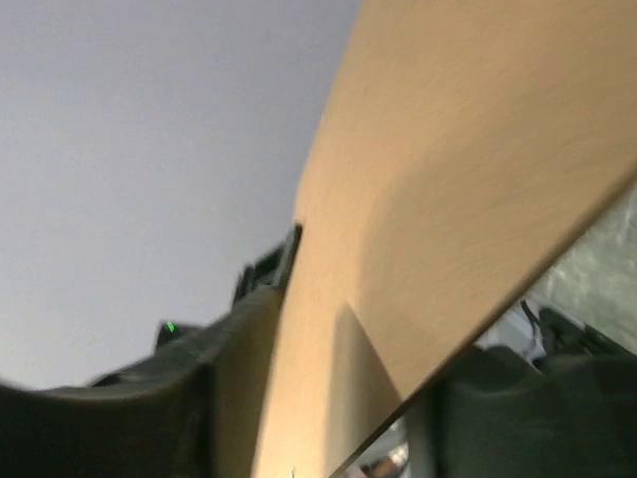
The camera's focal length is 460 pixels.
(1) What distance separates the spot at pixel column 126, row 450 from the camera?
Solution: 0.056 m
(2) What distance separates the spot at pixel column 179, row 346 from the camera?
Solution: 0.096 m
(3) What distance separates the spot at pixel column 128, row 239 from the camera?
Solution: 0.684 m
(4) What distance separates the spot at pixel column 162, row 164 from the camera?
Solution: 0.657 m
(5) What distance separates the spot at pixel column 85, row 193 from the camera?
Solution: 0.657 m
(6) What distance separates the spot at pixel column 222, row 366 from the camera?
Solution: 0.091 m
